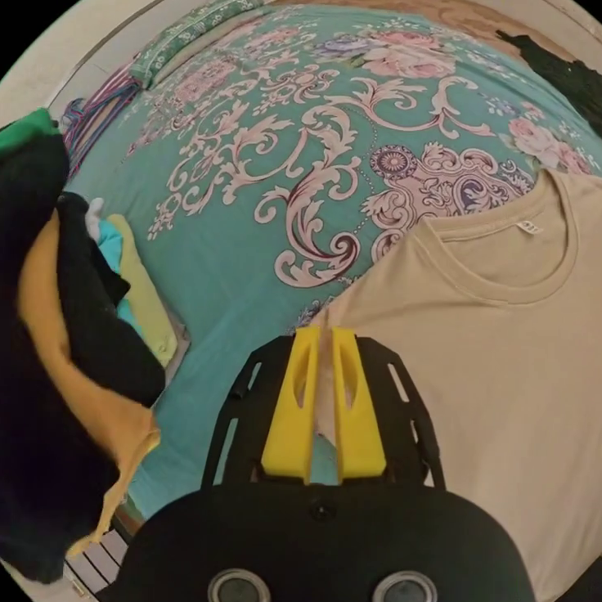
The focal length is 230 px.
| distant one of the spot at pixel (426,305), the spot at pixel (183,343) | the spot at pixel (183,343) |
| farther one between the spot at pixel (452,446) and the spot at pixel (456,232) | the spot at pixel (456,232) |
| the spot at pixel (233,253) z distance from camera | 10.7 in |
